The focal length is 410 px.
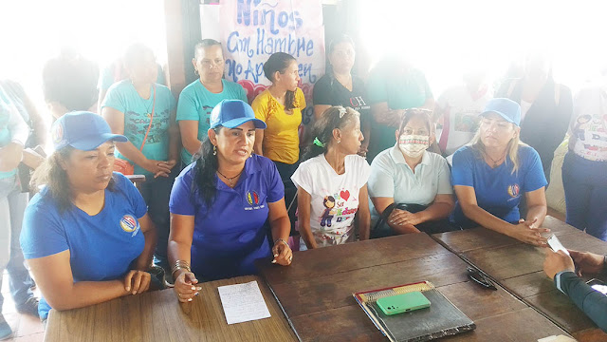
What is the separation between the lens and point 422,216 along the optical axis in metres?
2.59

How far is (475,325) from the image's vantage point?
1.43 meters

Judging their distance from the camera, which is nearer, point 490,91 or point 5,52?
point 5,52

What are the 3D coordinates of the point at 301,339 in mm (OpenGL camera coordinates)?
(-8, -550, -1349)

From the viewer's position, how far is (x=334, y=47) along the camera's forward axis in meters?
3.25

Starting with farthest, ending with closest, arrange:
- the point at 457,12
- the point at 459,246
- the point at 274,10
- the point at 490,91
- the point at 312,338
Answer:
the point at 457,12, the point at 490,91, the point at 274,10, the point at 459,246, the point at 312,338

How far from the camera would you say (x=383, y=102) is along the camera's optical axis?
3453 millimetres

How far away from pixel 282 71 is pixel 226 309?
1.91 m

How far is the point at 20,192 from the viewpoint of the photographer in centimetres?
271

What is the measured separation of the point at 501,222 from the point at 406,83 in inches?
63.1

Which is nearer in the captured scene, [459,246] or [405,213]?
[459,246]

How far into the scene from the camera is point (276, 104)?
3.04 meters

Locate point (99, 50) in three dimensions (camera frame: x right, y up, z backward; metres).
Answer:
(-1.63, 0.95, -3.29)

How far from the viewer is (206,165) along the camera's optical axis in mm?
2037

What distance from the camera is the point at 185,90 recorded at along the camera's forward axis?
2848 mm

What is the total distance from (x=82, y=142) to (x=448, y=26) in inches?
169

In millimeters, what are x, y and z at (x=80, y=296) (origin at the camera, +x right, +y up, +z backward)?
(-817, -460, -1511)

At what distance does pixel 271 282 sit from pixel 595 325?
3.91 ft

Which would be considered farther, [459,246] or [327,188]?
[327,188]

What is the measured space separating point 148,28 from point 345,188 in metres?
2.12

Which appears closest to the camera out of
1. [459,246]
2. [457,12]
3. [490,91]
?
[459,246]

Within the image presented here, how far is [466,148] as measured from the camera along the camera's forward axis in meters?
2.59

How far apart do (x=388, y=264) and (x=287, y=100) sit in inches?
64.7
